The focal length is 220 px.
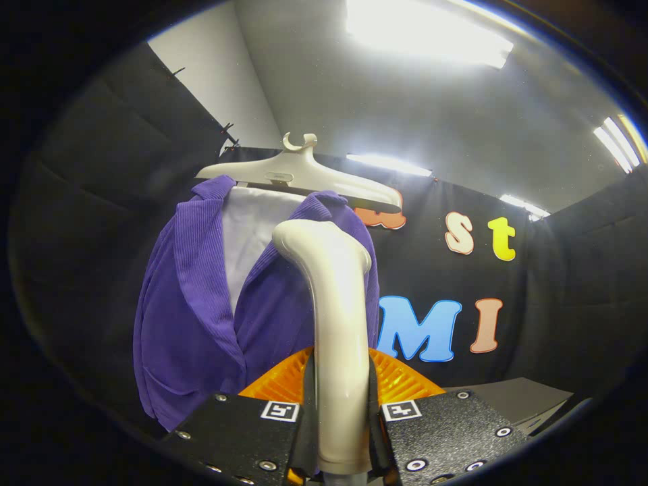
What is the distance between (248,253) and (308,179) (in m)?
0.17

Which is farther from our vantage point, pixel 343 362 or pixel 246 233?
pixel 246 233

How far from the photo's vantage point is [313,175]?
1.207ft

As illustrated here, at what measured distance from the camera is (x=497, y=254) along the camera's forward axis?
2.750 feet

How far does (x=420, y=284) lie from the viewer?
2.722ft

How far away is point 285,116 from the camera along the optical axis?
2619mm

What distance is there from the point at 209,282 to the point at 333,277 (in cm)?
20.7

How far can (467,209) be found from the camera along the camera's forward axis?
3.092 ft

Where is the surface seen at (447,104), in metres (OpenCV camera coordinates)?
(1.272, -1.744, 1.647)

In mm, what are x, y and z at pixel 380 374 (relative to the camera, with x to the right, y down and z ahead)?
(27, 75, 89)

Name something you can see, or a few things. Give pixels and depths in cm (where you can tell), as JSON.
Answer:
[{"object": "white inner panel", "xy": [249, 233], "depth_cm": 31.1}, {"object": "grey flat desk", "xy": [519, 398]}, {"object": "purple ribbed knit cardigan", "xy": [192, 310]}, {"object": "cream plastic hanger", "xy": [300, 177]}]

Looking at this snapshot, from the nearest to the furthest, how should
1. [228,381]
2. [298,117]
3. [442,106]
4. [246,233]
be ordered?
[228,381]
[246,233]
[442,106]
[298,117]

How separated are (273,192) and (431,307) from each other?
790mm

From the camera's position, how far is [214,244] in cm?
28.7

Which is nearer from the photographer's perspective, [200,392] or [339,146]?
[200,392]

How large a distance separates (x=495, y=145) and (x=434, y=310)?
253.1 centimetres

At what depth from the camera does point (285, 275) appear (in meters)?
0.26

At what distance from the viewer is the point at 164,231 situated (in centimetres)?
28.6
